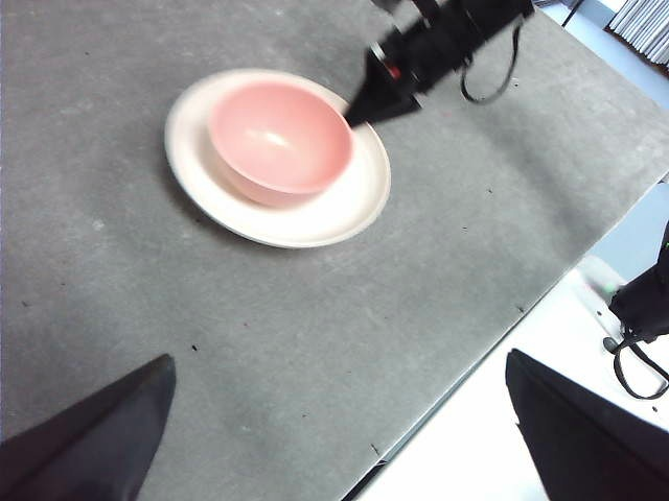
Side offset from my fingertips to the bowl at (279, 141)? Left 65 mm
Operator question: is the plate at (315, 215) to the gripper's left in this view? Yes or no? Yes
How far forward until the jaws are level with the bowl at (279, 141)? 389 mm
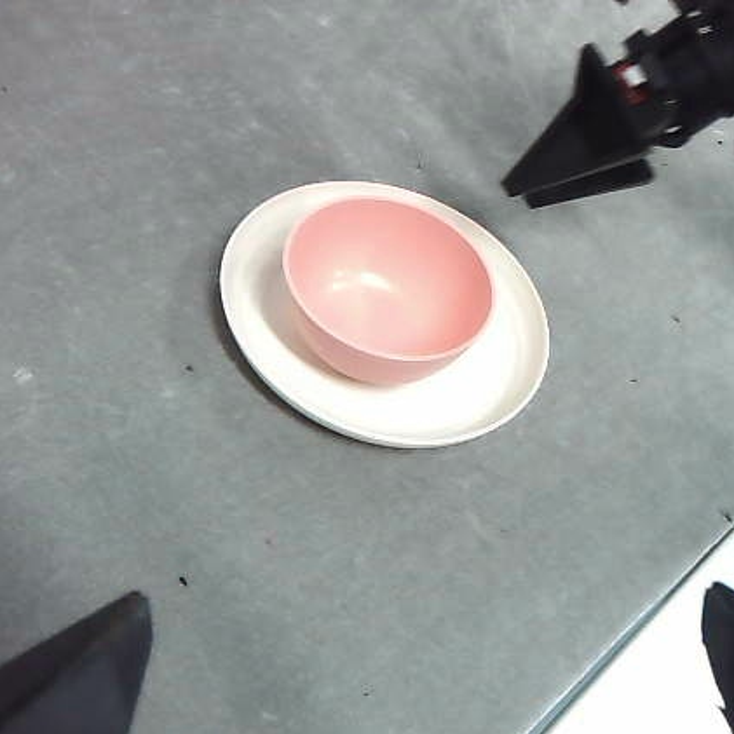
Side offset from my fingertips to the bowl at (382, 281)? Left 31 mm
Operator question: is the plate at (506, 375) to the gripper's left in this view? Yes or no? No
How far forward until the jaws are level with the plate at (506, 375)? 372 mm
